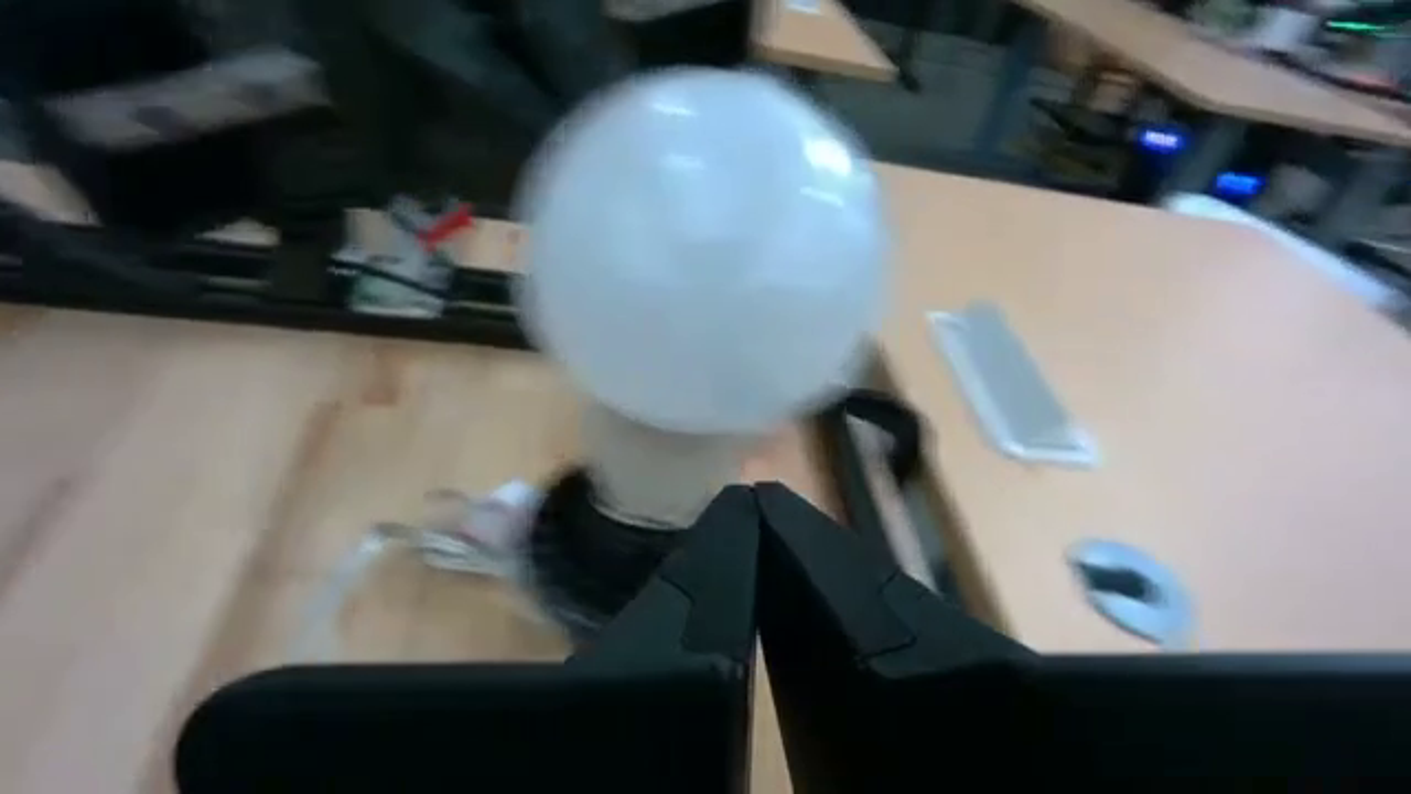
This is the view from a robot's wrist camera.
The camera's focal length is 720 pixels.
[request] Is the white bulb small enough across to fit a 2 centimetres opening? Yes or no?
[reply] No.
